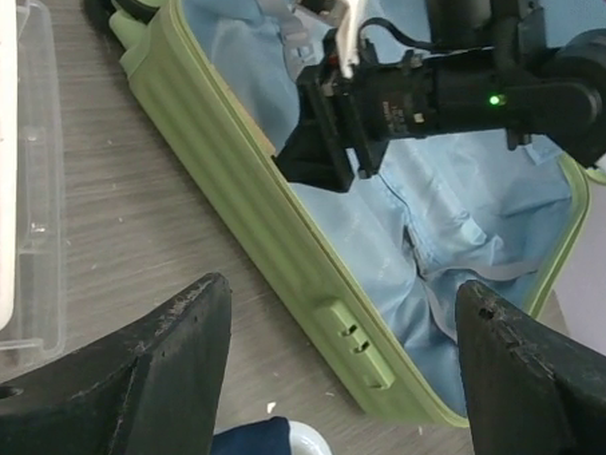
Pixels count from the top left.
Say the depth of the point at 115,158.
46.9 cm
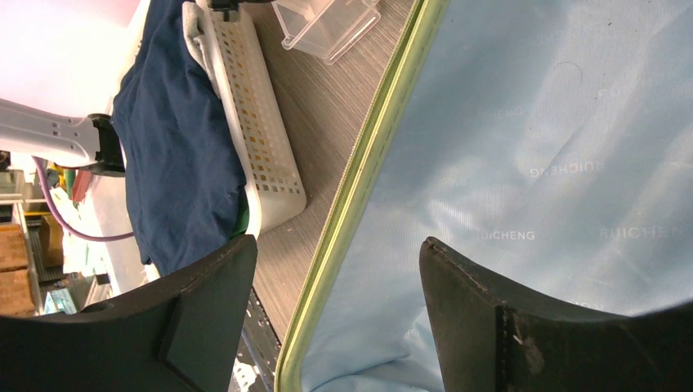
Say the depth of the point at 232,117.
32.2 cm
